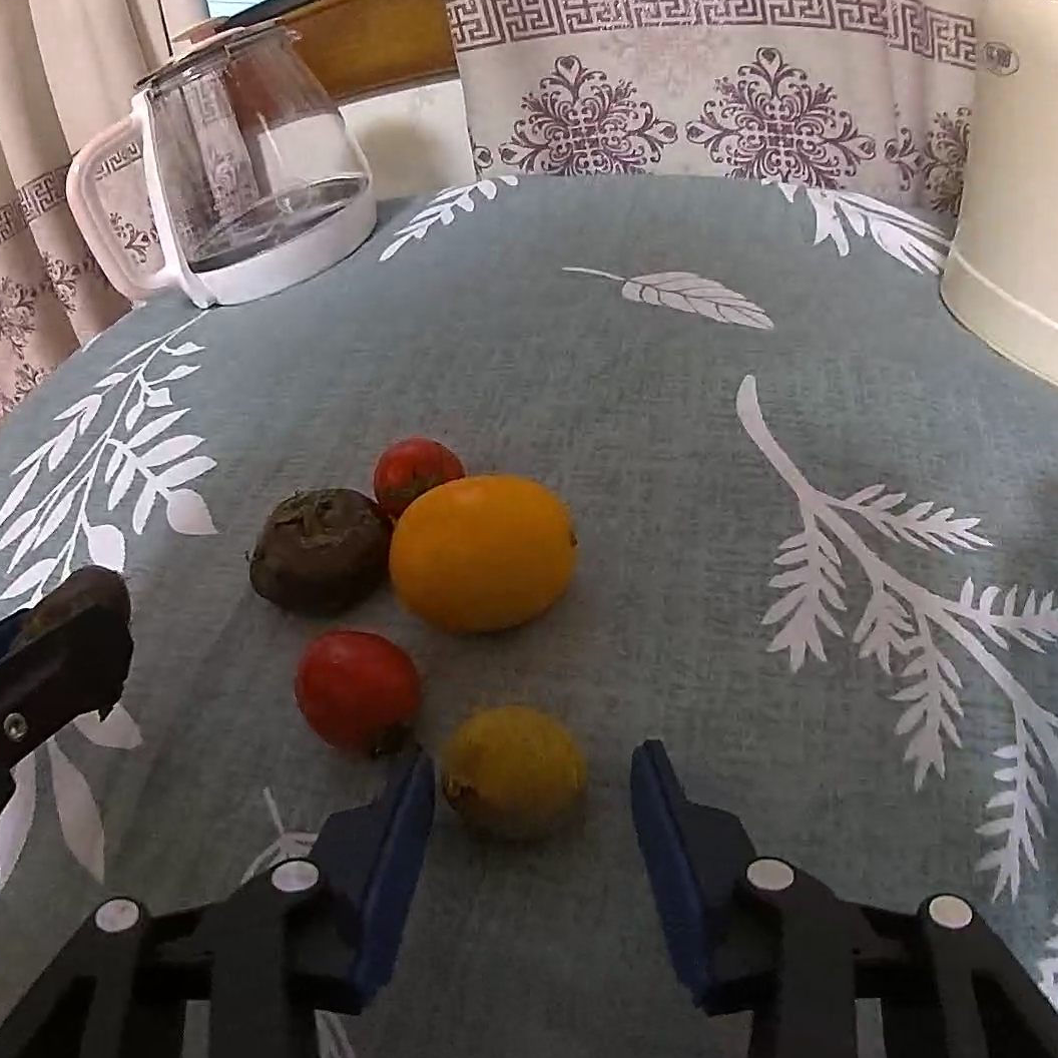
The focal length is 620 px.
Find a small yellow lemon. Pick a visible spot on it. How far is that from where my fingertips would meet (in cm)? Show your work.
Where the fingertips would meet: at (537, 770), depth ~ 12.9 cm
Small yellow lemon: at (515, 769), depth ~ 11.0 cm
Forward = object depth - fingertip depth = 11.0 - 12.9 = -1.9 cm
Right of the fingertips ~ -0.4 cm
Down from the fingertips ~ -0.5 cm
Total distance = sqrt(forward**2 + right**2 + down**2) = sqrt((-1.9)**2 + (-0.4)**2 + (-0.5)**2) = 2.0 cm
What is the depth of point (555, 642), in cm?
14.9
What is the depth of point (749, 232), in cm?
28.6
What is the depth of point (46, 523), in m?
0.228
